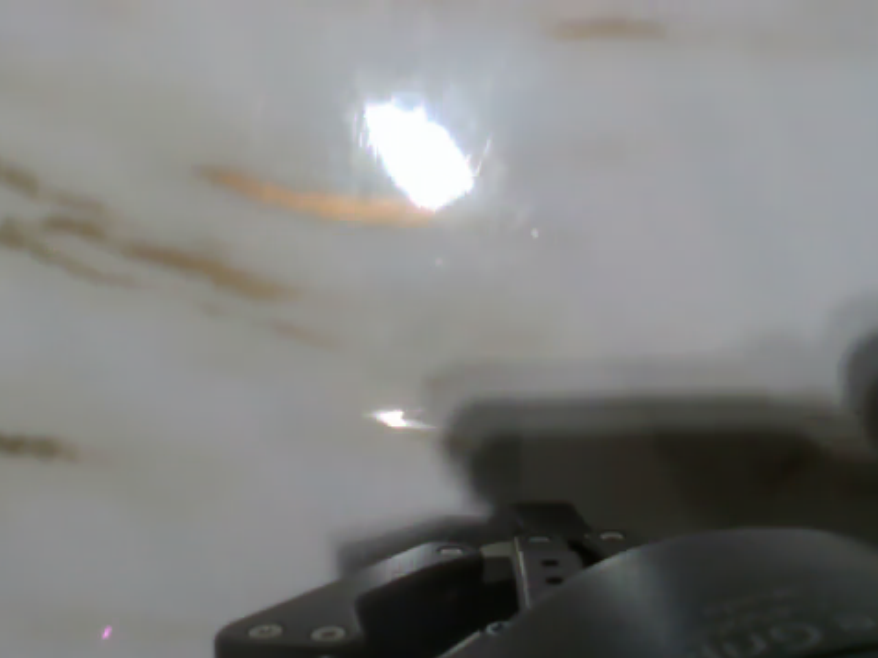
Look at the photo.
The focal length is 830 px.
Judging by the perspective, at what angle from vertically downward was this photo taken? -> ~3 degrees
